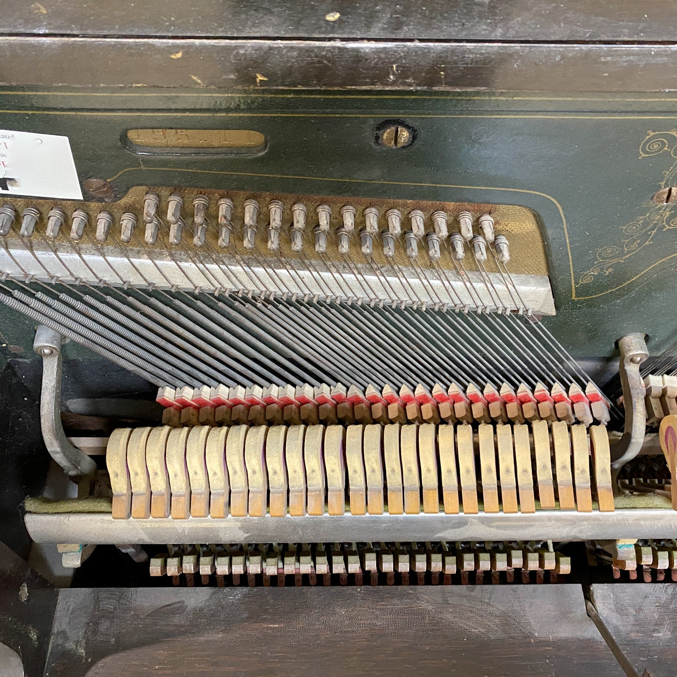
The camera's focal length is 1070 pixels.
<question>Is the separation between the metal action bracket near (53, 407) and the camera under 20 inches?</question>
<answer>No</answer>
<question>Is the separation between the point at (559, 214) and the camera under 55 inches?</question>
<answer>Yes</answer>
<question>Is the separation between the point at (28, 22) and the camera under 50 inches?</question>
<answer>Yes</answer>
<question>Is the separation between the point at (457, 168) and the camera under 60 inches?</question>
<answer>Yes</answer>
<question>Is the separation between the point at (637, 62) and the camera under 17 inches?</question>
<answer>No</answer>
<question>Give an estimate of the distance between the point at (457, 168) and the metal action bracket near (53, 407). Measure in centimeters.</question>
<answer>33.0 centimeters</answer>
